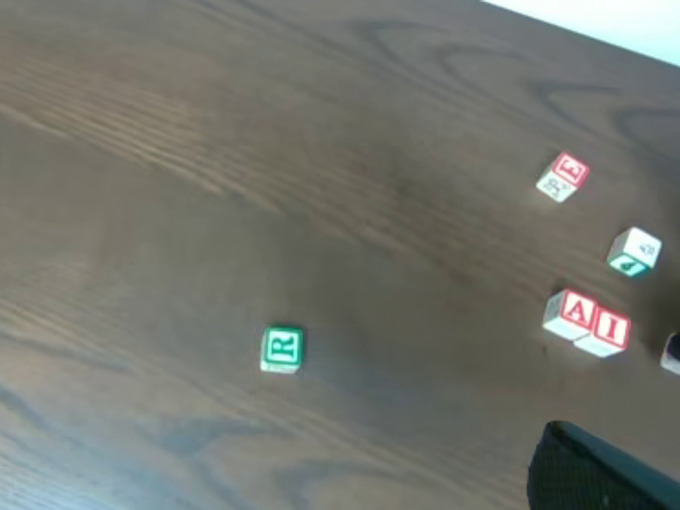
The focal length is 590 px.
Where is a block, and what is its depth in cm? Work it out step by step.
Location: (633, 257)
Edge pixels: (624, 273), (645, 231)
Span in pixels = √((645 − 624)² + (273 − 231)²) = 47 px
Real span ≈ 4.3 cm
Distance from the camera = focal length × real span ÷ span in pixels = 590 × 4.3 ÷ 47 = 54.0 cm
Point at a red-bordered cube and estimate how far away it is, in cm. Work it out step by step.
Location: (607, 339)
Edge pixels: (596, 355), (613, 312)
Span in pixels = √((613 − 596)² + (355 − 312)²) = 46 px
Real span ≈ 3.9 cm
Distance from the camera = focal length × real span ÷ span in pixels = 590 × 3.9 ÷ 46 = 50.0 cm
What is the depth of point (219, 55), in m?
0.620
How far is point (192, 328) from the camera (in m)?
0.504
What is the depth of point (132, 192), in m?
0.550
